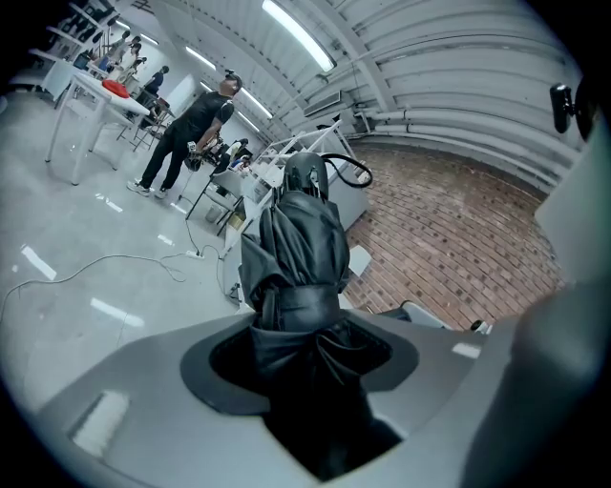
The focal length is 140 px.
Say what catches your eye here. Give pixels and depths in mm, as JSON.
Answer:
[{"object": "umbrella", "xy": [296, 247], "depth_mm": 99}]

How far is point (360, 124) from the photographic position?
173.5 centimetres

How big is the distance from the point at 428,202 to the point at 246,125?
525.5 centimetres

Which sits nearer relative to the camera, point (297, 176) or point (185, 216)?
point (297, 176)

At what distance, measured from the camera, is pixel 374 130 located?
62.83 inches

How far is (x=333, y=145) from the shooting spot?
1.503 m

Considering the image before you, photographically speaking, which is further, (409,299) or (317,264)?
(409,299)

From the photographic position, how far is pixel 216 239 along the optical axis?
1.731m

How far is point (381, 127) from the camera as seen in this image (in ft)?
4.705

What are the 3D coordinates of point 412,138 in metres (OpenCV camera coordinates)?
(1.431, -1.362, 1.374)

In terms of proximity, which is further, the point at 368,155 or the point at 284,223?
the point at 368,155

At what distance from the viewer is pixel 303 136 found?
1.794 meters

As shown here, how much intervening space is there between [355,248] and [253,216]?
1026 mm

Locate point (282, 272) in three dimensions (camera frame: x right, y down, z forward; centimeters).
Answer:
(-1.5, 2.1, 9.7)

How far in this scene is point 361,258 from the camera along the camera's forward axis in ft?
3.240

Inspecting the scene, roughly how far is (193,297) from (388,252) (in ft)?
5.096

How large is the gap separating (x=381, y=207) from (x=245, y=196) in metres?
1.822

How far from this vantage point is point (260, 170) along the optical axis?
2408 mm
